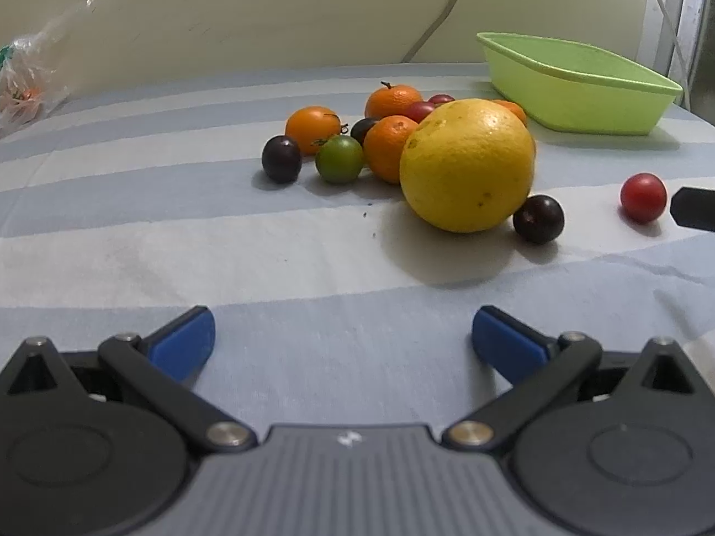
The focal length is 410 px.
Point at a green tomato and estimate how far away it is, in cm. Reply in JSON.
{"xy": [340, 158], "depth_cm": 22.7}
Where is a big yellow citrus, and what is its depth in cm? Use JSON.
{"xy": [466, 164], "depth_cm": 16.6}
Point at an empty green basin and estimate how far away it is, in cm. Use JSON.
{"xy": [577, 83], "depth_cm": 26.4}
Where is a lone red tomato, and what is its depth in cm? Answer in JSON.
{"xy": [644, 197], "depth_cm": 19.6}
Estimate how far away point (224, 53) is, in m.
0.45
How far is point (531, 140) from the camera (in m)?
0.18
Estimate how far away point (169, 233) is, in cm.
20.0
